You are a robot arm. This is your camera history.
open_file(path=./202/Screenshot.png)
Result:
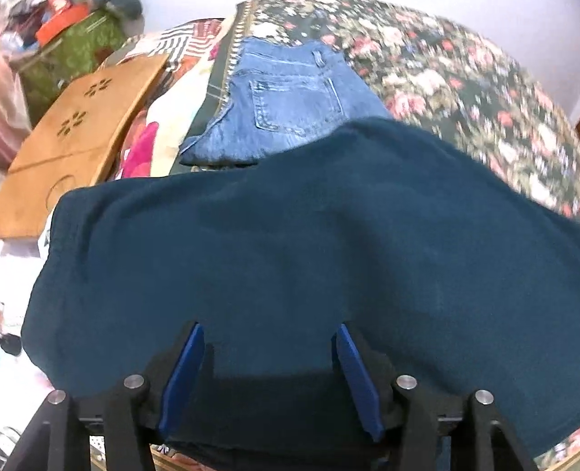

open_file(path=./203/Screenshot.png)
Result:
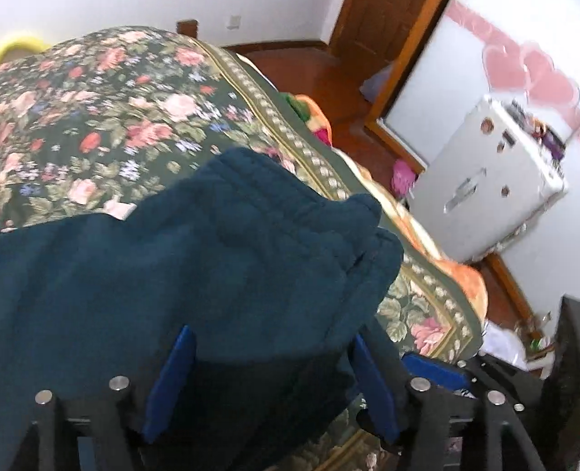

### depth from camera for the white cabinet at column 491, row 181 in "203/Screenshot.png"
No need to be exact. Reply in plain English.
From where the picture was taken, the white cabinet at column 491, row 181 in "203/Screenshot.png" is about 69 cm away.

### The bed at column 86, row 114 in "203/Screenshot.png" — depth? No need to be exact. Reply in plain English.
Looking through the camera, the bed at column 86, row 114 in "203/Screenshot.png" is about 27 cm away.

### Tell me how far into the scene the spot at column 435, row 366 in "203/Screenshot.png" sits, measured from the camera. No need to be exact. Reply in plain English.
Seen from the camera, the spot at column 435, row 366 in "203/Screenshot.png" lies at a depth of 17 cm.

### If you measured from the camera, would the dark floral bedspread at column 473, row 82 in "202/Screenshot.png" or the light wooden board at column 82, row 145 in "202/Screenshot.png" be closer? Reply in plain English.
Measured from the camera, the closer of the dark floral bedspread at column 473, row 82 in "202/Screenshot.png" and the light wooden board at column 82, row 145 in "202/Screenshot.png" is the dark floral bedspread.

